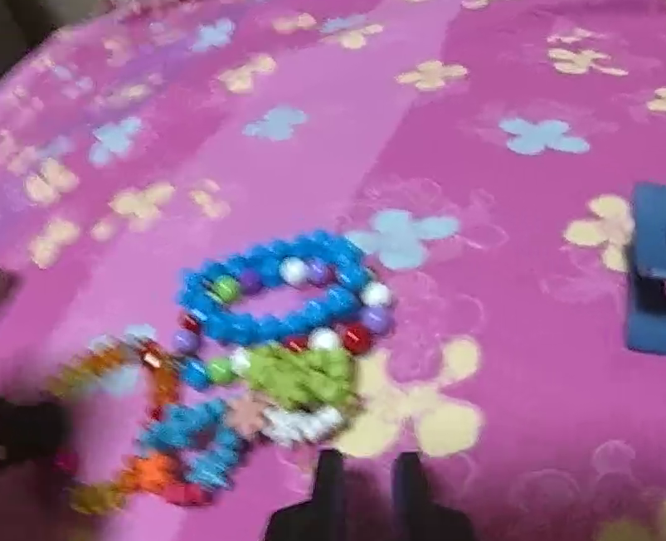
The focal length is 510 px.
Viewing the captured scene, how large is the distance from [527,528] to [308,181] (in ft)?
0.573

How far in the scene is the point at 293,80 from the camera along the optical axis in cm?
31.8

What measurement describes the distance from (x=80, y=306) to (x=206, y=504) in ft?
0.417

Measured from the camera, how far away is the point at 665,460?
108 mm

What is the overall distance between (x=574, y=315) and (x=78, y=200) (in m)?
0.287

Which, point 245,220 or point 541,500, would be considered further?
point 245,220

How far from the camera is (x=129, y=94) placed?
16.38 inches

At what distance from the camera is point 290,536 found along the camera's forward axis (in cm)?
8.3

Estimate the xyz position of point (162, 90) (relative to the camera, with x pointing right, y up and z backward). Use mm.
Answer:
(-142, 154, -391)

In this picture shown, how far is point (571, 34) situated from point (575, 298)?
0.244 meters

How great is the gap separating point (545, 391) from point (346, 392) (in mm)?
58

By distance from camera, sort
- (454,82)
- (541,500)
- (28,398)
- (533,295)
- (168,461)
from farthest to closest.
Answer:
(454,82), (28,398), (533,295), (168,461), (541,500)

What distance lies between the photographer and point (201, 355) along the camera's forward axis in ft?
0.571

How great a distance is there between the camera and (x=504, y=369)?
14.2 centimetres

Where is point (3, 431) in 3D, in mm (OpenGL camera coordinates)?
(-106, -47, -131)

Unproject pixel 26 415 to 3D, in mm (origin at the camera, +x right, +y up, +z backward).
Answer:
(-105, -45, -145)

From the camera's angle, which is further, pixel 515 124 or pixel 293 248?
pixel 515 124

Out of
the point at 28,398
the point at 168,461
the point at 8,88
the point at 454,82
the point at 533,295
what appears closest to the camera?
the point at 168,461

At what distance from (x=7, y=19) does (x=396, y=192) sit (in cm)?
148.4

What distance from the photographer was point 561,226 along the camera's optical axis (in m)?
0.176

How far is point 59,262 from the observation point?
0.819 feet

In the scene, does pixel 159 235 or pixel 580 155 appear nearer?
pixel 580 155

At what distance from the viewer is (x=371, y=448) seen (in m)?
0.135
